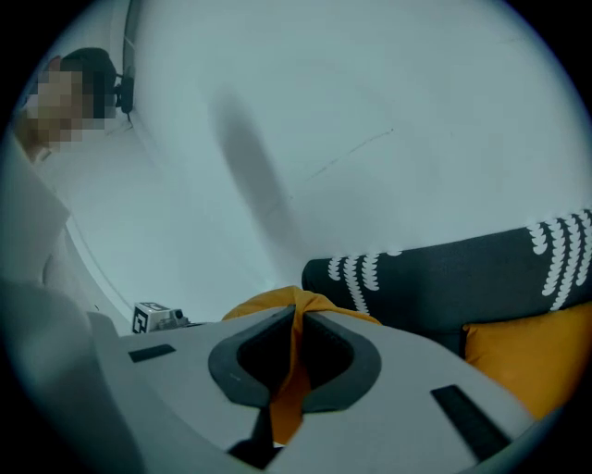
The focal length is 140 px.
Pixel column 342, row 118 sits 23 centimeters from the camera.
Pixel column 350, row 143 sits 26 centimeters from the camera.
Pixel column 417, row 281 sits 29 centimeters from the camera.
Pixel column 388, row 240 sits 35 centimeters from the camera.
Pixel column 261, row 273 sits 87 centimeters from the camera.
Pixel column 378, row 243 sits 37 centimeters from the camera.
